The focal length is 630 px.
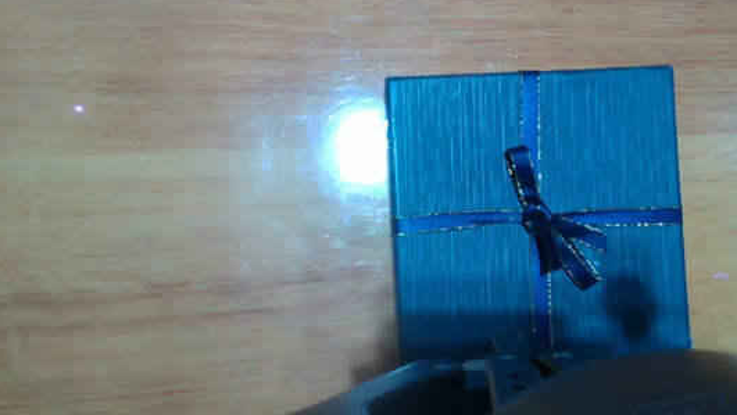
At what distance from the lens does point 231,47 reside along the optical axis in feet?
1.308

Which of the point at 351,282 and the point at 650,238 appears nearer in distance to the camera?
the point at 650,238

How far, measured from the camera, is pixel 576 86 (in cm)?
31.8

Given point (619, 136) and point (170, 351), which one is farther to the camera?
point (170, 351)

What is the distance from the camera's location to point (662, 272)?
1.034ft

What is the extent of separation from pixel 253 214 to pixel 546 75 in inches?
7.67

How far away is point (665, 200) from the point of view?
1.035 feet

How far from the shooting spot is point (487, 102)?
1.045 ft

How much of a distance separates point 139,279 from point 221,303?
0.052 m

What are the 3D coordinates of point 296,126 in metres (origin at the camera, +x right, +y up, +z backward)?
(-0.045, 0.051, -0.397)

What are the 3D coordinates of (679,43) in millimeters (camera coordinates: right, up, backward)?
(202, 106, -397)

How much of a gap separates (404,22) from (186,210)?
181 millimetres

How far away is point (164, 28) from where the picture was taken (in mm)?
399

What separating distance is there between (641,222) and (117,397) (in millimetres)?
321

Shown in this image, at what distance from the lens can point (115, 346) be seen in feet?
1.295

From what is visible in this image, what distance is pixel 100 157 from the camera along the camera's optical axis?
0.398m

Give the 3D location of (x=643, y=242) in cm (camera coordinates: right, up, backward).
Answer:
(14.1, -1.8, -31.5)

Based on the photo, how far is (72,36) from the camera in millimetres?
400

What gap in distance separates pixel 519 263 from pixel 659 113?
107 millimetres

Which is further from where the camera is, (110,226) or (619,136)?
(110,226)

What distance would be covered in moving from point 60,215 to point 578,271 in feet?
1.008
